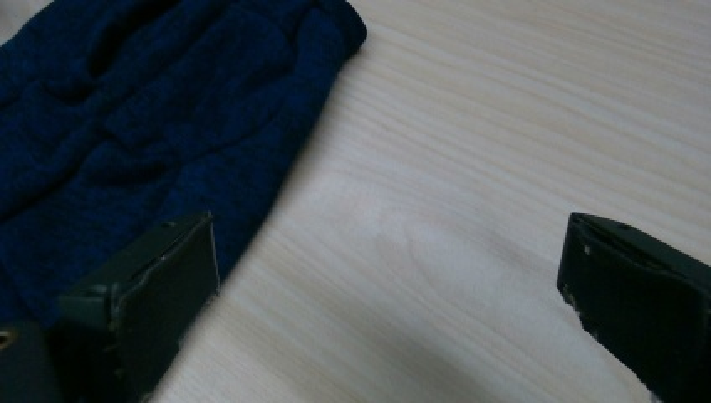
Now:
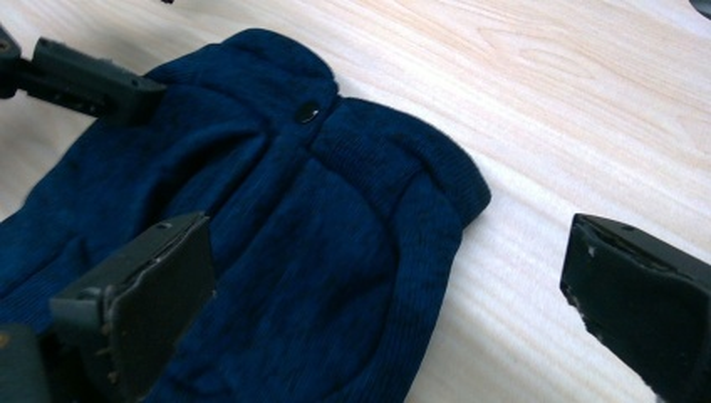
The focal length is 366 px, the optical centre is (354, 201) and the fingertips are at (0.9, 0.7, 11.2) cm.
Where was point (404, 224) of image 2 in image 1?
[302, 33]
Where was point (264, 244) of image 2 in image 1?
[200, 50]
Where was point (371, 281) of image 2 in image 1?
[278, 70]
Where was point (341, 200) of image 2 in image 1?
[256, 24]
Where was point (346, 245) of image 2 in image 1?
[259, 46]
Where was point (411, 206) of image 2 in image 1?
[306, 23]
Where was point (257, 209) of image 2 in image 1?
[193, 24]
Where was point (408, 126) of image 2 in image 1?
out of view
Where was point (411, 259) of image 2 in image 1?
[306, 51]
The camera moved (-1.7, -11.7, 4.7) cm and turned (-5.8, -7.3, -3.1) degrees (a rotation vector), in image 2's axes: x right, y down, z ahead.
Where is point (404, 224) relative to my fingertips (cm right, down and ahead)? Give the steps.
Same point in image 1: (302, 33)
Lens distortion: small
With the camera's turn undone = (302, 33) rotated by (5.8, 7.3, 3.1) degrees = (358, -14)
Disparity in y = -14 - 224 = -238 px
Pixels from centre = -14 - 201 = -215 px
Depth = (focal length * move down - pixels from centre * move ahead) / disparity = (366 * (-11.7) - (-215) * 4.7) / (-238) = (-4282.2 - (-1010.5)) / (-238) = -3271.7 / (-238) = 13.7 cm
Right of the camera = (x - centre x) * depth / focal length = (404 - 354) * 13.7 / 366 = 1.9 cm
Down from the camera = (y - centre y) * depth / focal length = (224 - 201) * 13.7 / 366 = 0.9 cm
Offset = (right, down, depth) - fingertips = (1.9, 0.9, 13.7) - (0.9, 0.7, 11.2) = (1.0, 0.2, 2.5) cm
Is that point where the fingertips would close? no
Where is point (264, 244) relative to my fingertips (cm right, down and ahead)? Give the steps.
Same point in image 1: (200, 50)
Lens distortion: small
With the camera's turn undone = (200, 50) rotated by (5.8, 7.3, 3.1) degrees = (256, 5)
Disparity in y = 5 - 244 = -239 px
Pixels from centre = 5 - 201 = -196 px
Depth = (focal length * move down - pixels from centre * move ahead) / disparity = (366 * (-11.7) - (-196) * 4.7) / (-239) = (-4282.2 - (-921.2)) / (-239) = -3361 / (-239) = 14.1 cm
Right of the camera = (x - centre x) * depth / focal length = (264 - 354) * 14.1 / 366 = -3.5 cm
Down from the camera = (y - centre y) * depth / focal length = (244 - 201) * 14.1 / 366 = 1.7 cm
Offset = (right, down, depth) - fingertips = (-3.5, 1.7, 14.1) - (0.9, 0.7, 11.2) = (-4.4, 1.0, 2.9) cm
Is that point where the fingertips would close? no
